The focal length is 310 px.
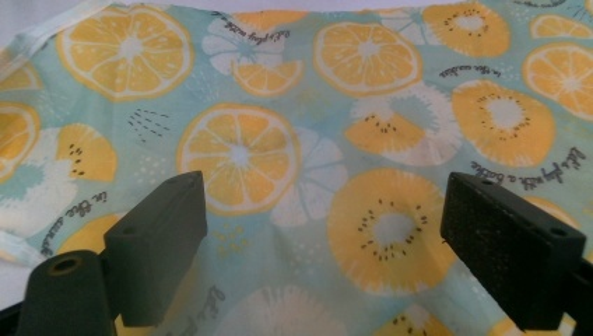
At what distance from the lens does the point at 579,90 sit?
5.67 inches

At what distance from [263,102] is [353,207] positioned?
0.209ft

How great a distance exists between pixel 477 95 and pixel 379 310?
107 mm

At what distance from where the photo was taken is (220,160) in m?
0.129

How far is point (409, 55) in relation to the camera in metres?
0.152

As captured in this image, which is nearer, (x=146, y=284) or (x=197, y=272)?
(x=146, y=284)

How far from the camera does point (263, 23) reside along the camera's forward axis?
0.528 feet

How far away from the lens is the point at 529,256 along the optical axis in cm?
6.3

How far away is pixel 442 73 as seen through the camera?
148mm

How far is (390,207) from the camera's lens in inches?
4.70

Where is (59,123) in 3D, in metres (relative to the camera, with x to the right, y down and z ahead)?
(-0.106, -0.020, 0.135)

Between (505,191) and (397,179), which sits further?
(397,179)

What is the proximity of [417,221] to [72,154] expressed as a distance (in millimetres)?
144

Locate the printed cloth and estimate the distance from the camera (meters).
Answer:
[378, 90], 0.142 meters

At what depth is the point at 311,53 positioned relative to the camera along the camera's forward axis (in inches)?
5.94

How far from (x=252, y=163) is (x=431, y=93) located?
0.293 ft

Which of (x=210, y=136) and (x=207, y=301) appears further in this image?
(x=210, y=136)

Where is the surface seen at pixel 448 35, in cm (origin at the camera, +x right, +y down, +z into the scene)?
(8.1, -7.0, 16.0)
